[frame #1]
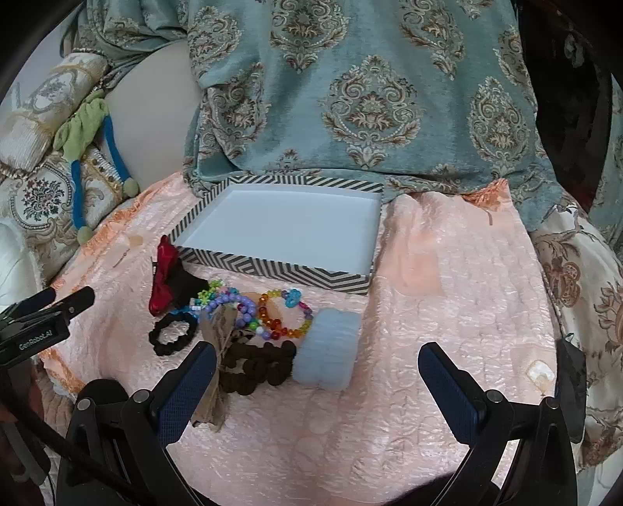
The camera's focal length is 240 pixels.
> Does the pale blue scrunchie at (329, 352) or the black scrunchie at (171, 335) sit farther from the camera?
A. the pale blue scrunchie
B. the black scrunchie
B
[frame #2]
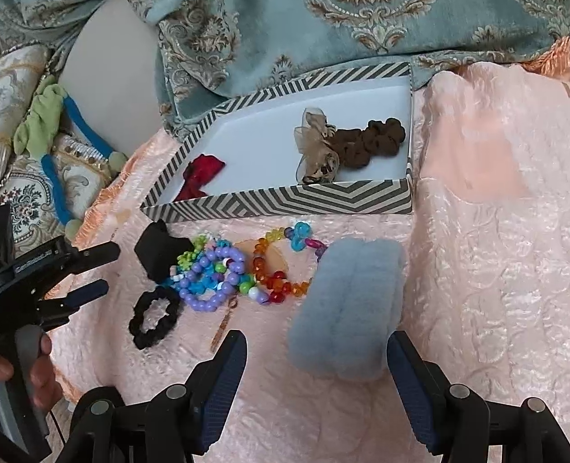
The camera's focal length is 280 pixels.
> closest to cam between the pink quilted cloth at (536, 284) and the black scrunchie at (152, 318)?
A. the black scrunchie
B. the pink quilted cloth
B
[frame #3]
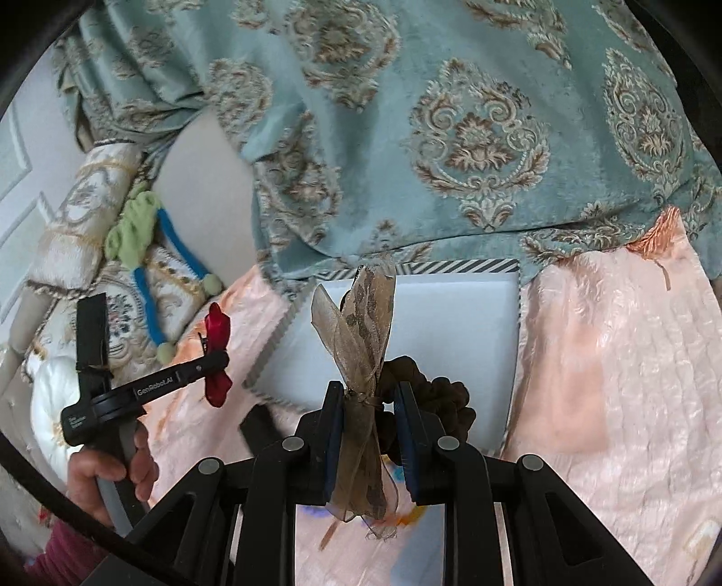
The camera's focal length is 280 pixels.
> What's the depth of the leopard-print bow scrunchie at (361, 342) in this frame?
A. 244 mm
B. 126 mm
B
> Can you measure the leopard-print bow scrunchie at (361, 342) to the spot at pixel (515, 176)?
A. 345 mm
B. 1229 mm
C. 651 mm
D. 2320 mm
A
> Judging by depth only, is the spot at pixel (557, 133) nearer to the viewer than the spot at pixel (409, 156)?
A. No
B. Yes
B
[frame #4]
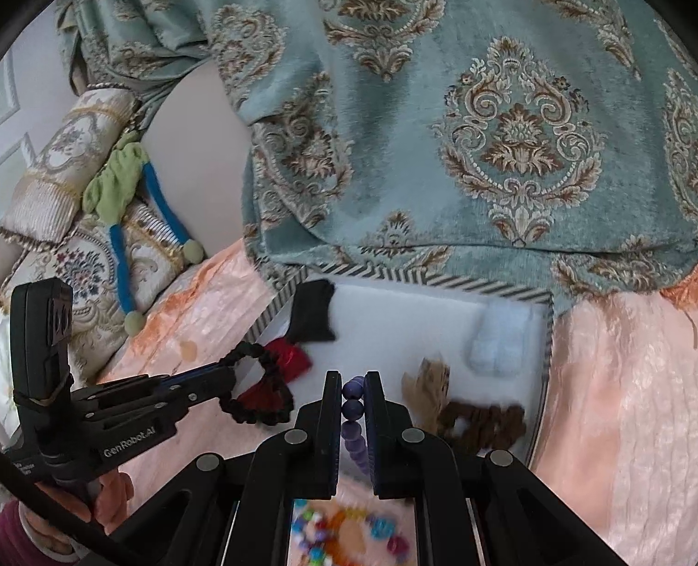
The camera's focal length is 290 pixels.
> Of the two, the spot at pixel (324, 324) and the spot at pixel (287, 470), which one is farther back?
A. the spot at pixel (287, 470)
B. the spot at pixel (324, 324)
B
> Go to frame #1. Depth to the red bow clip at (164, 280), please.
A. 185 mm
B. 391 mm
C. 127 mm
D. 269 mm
D
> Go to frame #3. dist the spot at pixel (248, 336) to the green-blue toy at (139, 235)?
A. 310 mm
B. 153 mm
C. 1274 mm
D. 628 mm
D
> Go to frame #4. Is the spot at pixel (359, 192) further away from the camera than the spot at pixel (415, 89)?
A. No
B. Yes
B
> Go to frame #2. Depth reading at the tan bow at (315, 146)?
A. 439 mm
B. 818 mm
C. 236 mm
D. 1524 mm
C
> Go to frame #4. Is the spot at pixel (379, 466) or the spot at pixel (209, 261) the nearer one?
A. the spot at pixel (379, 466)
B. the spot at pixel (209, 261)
A
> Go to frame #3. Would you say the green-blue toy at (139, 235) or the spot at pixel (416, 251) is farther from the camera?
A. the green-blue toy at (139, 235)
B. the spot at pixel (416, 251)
A
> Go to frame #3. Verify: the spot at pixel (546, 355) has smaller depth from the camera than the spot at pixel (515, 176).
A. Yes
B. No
A
